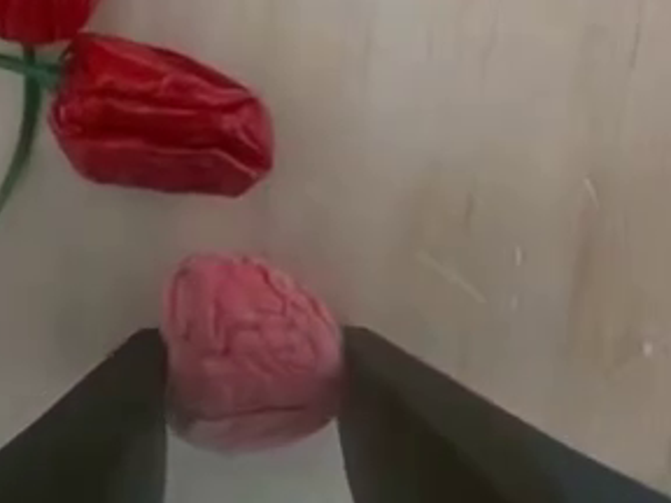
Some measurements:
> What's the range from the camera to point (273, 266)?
Somewhere near 0.106 metres.
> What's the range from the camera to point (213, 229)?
Somewhere near 0.104 metres.
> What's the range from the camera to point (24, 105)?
Somewhere near 0.096 metres.
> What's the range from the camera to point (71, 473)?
Somewhere near 0.062 metres.
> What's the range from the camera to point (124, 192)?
Somewhere near 0.100 metres.
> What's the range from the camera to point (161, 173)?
Somewhere near 0.091 metres.
